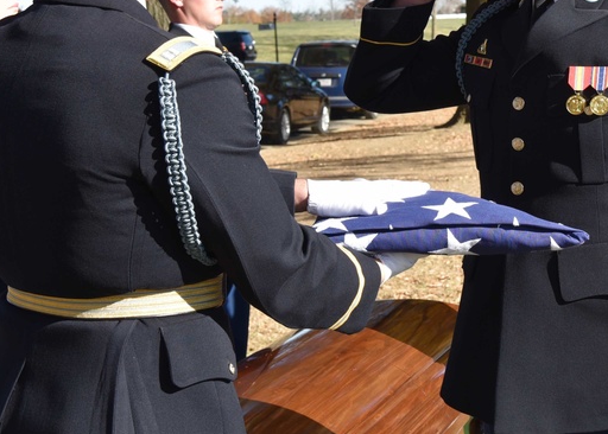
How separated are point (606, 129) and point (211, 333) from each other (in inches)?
37.8

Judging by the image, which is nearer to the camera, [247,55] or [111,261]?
[111,261]

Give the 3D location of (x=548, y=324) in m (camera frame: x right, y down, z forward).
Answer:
(0.52, 0.23, 2.53)

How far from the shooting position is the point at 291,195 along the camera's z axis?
2241 millimetres

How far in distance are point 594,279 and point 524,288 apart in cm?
15

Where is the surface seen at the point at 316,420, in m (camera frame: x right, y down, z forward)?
(0.03, 0.51, 3.04)

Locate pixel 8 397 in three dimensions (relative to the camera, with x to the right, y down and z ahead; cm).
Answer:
(-50, 30, 206)

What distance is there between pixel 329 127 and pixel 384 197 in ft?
64.9

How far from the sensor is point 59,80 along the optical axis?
190cm

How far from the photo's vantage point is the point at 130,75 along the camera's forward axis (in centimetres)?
189

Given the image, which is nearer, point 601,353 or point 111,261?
point 111,261

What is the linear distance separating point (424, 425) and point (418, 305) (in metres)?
0.85

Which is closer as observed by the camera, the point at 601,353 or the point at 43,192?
the point at 43,192

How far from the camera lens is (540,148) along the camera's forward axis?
2.56m

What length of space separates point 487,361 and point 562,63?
0.67 m

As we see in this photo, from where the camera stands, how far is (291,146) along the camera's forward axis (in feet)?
60.9

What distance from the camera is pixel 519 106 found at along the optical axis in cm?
259

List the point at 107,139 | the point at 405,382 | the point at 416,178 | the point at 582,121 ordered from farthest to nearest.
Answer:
1. the point at 416,178
2. the point at 405,382
3. the point at 582,121
4. the point at 107,139

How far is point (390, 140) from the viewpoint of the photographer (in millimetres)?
17446

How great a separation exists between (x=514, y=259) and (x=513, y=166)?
20 centimetres

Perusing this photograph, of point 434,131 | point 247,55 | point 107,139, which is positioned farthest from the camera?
point 247,55

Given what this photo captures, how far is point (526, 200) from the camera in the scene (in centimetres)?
260

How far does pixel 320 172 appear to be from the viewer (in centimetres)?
1441
